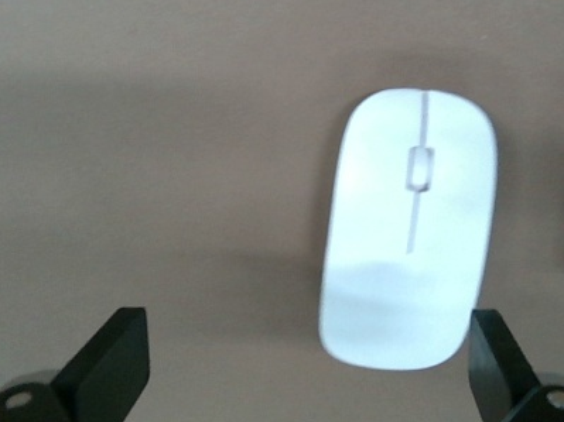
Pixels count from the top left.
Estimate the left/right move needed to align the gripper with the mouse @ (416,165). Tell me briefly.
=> 3.5 centimetres right or so.
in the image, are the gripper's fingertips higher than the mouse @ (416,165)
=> No.
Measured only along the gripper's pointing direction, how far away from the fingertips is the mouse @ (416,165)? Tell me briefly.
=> The mouse @ (416,165) is 2.9 centimetres ahead.
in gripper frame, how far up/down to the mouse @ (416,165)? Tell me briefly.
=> It's 5.1 centimetres up.
